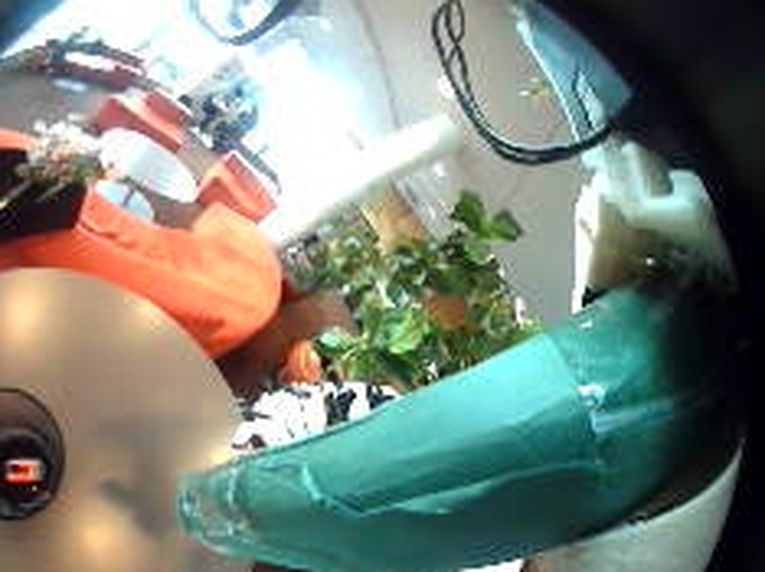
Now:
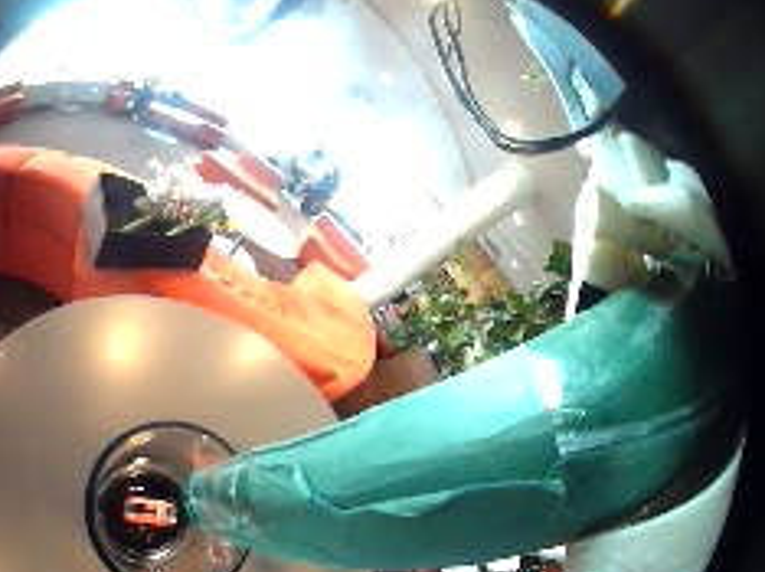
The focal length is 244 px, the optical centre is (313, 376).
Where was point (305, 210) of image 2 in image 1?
[217, 147]
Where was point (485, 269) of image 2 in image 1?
[403, 216]
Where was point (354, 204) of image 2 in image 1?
[271, 138]
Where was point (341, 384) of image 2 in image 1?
[236, 332]
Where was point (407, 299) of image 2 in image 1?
[317, 241]
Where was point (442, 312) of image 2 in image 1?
[348, 254]
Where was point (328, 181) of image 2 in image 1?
[245, 119]
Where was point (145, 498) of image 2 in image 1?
[19, 459]
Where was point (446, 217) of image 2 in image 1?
[365, 160]
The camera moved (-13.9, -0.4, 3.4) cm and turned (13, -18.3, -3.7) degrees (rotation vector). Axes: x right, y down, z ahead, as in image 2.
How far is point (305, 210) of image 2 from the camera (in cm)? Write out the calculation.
Match in image 1: (217, 147)
Lens distortion: too large to triangulate
Estimated depth ≈ 409.9 cm
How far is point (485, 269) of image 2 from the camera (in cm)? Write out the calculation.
Match in image 1: (403, 216)
Lens distortion: too large to triangulate
Estimated depth ≈ 486.8 cm
